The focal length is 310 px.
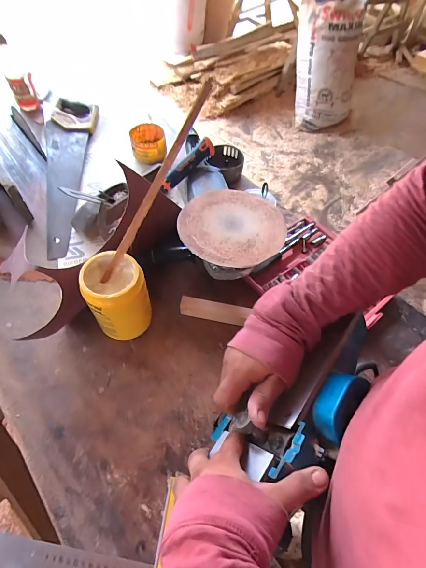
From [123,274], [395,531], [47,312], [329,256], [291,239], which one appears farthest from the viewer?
[291,239]

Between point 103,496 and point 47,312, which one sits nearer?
point 103,496

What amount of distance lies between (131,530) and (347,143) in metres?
2.395

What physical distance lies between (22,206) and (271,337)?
593mm

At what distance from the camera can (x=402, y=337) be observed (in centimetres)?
57.8

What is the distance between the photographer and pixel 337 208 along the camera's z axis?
1873 mm

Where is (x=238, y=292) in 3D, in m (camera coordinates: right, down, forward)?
(0.050, 0.016, 0.594)

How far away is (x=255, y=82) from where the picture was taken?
2343mm

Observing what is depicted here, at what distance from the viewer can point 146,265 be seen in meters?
0.564

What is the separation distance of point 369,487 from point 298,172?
2064mm

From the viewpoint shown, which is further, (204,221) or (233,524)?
(204,221)

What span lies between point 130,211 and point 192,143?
0.368 meters

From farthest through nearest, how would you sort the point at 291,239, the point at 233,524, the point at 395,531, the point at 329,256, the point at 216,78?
1. the point at 216,78
2. the point at 291,239
3. the point at 329,256
4. the point at 233,524
5. the point at 395,531

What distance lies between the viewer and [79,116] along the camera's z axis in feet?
2.945

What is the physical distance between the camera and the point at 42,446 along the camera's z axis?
45.0 centimetres

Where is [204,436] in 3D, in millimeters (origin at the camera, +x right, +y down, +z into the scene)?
(-13, 235, 471)

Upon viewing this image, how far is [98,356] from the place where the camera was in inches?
20.77

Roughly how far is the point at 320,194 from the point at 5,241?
5.812ft

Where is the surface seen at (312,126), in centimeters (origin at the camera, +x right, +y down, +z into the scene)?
(72.8, -115.1, 223.5)

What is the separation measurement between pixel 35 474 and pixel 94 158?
0.730 meters

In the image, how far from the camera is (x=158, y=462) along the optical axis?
450mm

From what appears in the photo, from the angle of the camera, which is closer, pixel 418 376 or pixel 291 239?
pixel 418 376

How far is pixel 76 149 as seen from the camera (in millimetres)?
817
